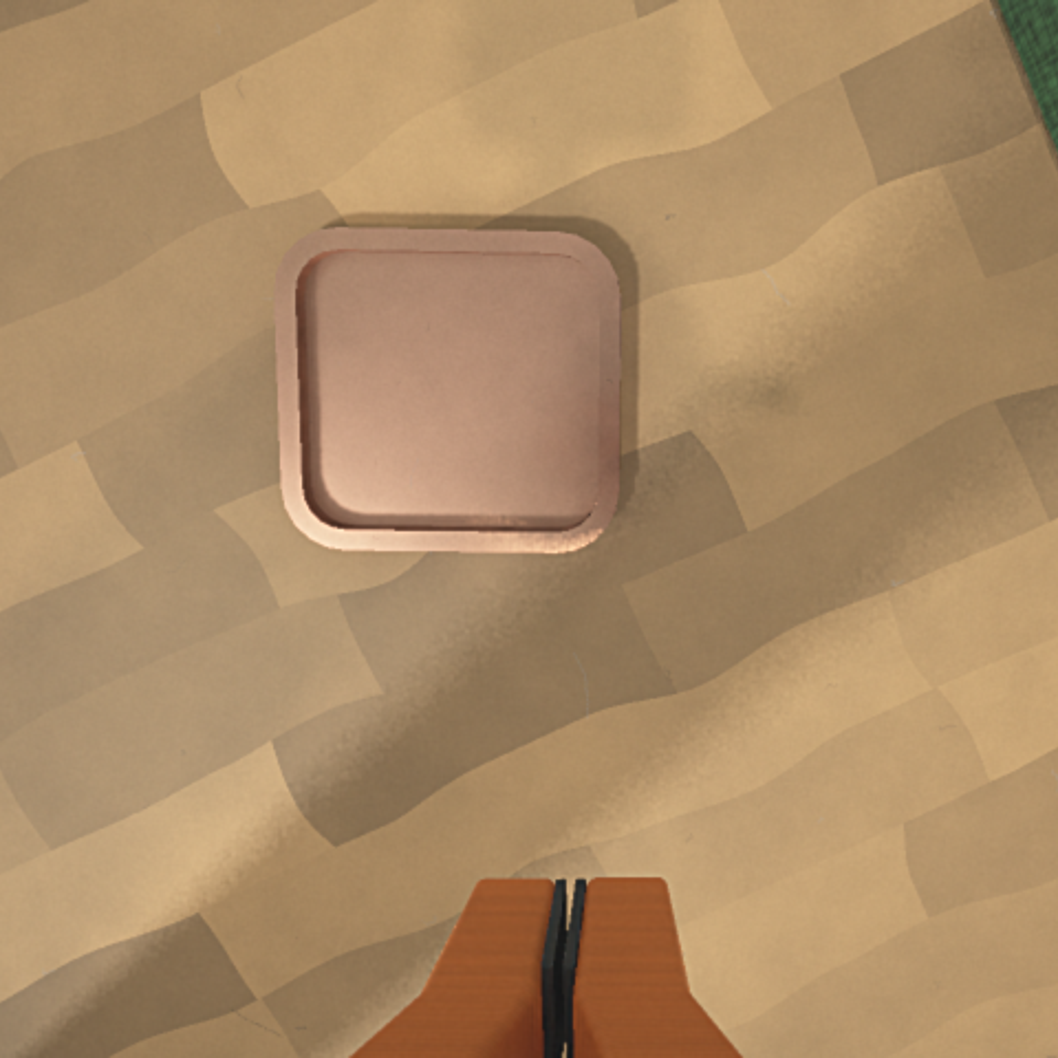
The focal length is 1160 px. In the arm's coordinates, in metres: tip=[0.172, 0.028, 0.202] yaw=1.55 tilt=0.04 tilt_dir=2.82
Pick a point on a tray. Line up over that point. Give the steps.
Tray: pixel (448, 389)
Going straight down, the gripper lands at: (622, 538)
Gap right in the image ≈ -0.054 m
Gap up in the image ≈ 0.049 m
Image right, in the arm's axes = (cos(yaw), sin(yaw)) = (cos(1.55), sin(1.55)) = (0.021, 1.000)
Image up, in the arm's axes = (-sin(yaw), cos(yaw)) = (-1.000, 0.021)
Move = gap right × image right + gap up × image up = -0.054 × (0.021, 1.000) + 0.049 × (-1.000, 0.021) = (-0.050, -0.053) m
Goal = tip + move = (0.172, 0.028) + (-0.050, -0.053) = (0.122, -0.025) m
Length of the move = √((-0.050)² + (-0.053)²) = 0.073 m
Lined up before the move (within 0.02 m)? 0.073 ≥ 0.02, so no
